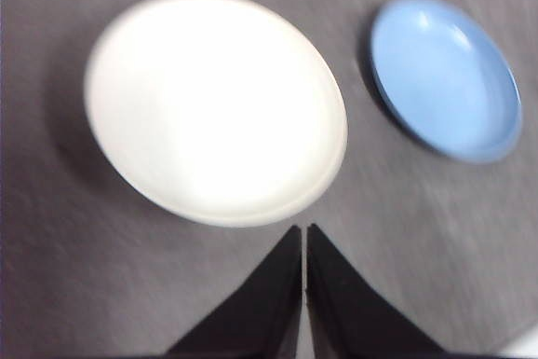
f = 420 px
> How much do the fingers need to go left or right to get in line with the blue plate near 445,75 in inches? Tell me briefly.
6.3 in right, roughly.
> If the hand keeps moving straight where it points, how far until the fingertips are level with the white plate near 214,105 in inches? Tell me briefly.
Still 9.1 in.
> L/R offset to the white plate near 214,105 from the tips in inches? Tell me briefly.
My estimate is 3.0 in left.
